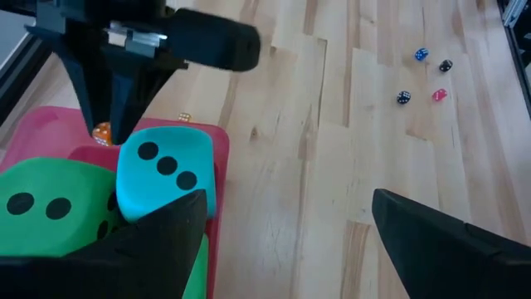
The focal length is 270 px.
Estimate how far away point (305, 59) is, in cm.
41.2
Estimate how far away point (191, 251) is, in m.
0.090
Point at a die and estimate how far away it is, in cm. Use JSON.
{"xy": [164, 169], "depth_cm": 22.6}
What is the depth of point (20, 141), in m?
0.243
